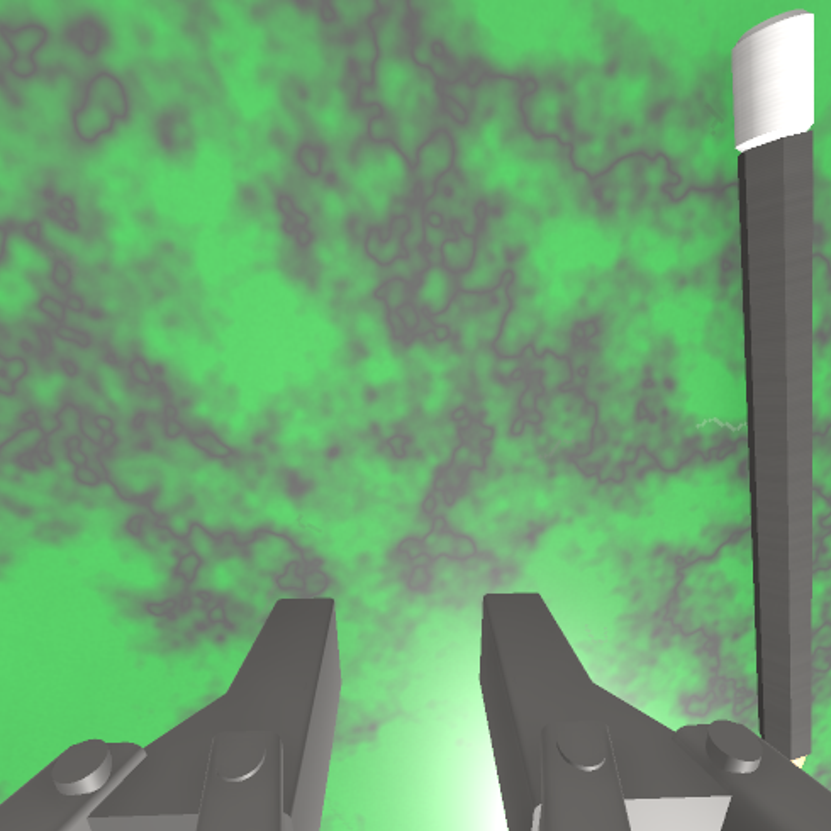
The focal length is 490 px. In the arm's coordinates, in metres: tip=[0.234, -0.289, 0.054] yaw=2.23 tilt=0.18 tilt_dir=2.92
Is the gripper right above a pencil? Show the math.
Pencil: pixel (779, 360)
Spot straight below the gripper: (405, 623)
Offset right in the picture ≈ 0.056 m
Offset up in the picture ≈ 0.043 m
Picture right, in the arm's axes = (cos(yaw), sin(yaw)) = (cos(2.23), sin(2.23)) = (-0.612, 0.790)
Picture up, in the arm's axes = (-sin(yaw), cos(yaw)) = (-0.790, -0.612)
Move = offset right × picture right + offset up × picture up = 0.056 × (-0.612, 0.790) + 0.043 × (-0.790, -0.612) = (-0.068, 0.018) m
Goal = tip + move = (0.234, -0.289) + (-0.068, 0.018) = (0.166, -0.271) m
Distance to move = √((-0.068)² + 0.018²) = 0.070 m
Lined up (within 0.02 m)? 0.070 ≥ 0.02, so no
